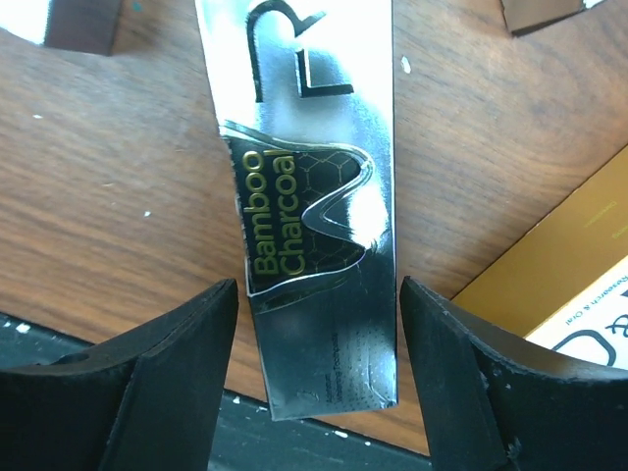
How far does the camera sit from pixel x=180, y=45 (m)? 0.128
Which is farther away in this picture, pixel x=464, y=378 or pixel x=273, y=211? pixel x=273, y=211
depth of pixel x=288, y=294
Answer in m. 0.122
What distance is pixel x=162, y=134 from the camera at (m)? 0.139
